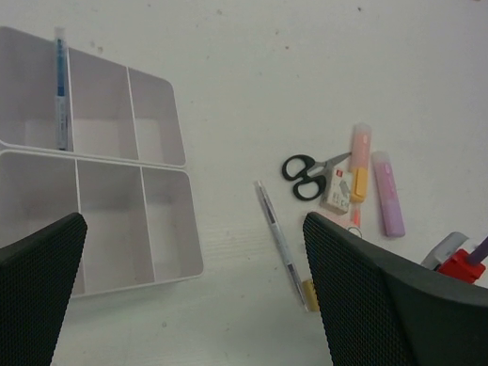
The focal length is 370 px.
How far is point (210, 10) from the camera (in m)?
0.501
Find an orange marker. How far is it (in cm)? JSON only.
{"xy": [359, 160], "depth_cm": 48.1}
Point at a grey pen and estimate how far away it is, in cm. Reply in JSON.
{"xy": [280, 243], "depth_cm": 41.1}
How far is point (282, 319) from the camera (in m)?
0.387
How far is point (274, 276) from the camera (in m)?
0.401
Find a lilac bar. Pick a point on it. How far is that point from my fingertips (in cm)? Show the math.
Where the fingertips would meet: at (189, 235), depth ≈ 14.8 cm
Lilac bar: at (387, 194), depth ≈ 47.5 cm
Forward = object depth - fingertip depth = 47.5 - 14.8 = 32.7 cm
Right of the fingertips ≈ 24.0 cm
Down from the fingertips ≈ 0.1 cm
Distance = √(forward² + right² + down²) = √(32.7² + 24.0² + 0.1²) = 40.6 cm
